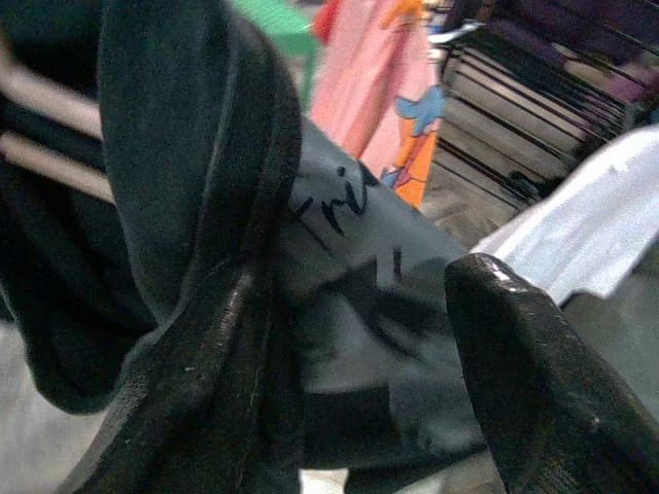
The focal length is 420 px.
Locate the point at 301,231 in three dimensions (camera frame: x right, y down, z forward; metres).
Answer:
(-0.008, -0.003, 0.109)

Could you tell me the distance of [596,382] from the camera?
0.194ft

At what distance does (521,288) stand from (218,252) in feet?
0.212

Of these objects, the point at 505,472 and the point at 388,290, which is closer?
the point at 505,472

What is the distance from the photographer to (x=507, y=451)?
0.237ft

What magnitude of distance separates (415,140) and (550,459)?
40.4cm

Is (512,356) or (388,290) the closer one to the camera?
(512,356)

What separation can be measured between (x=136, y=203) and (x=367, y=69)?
17.80 inches

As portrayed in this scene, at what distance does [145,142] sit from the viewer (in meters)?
0.097

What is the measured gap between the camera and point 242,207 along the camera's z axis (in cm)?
9.2

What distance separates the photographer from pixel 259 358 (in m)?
0.076

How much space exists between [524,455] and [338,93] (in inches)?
22.29

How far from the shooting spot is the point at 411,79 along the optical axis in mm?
436

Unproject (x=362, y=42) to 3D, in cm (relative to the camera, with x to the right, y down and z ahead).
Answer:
(4.0, -24.7, 51.2)

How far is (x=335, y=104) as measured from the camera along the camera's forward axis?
1.914ft

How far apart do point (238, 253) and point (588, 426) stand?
69 mm

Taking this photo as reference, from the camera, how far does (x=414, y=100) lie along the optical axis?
1.415 ft

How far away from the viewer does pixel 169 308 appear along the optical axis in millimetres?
114

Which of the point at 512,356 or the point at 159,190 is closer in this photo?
the point at 512,356

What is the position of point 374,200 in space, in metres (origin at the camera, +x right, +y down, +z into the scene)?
(0.012, -0.011, 0.111)

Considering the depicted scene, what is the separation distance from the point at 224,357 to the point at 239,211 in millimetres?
37
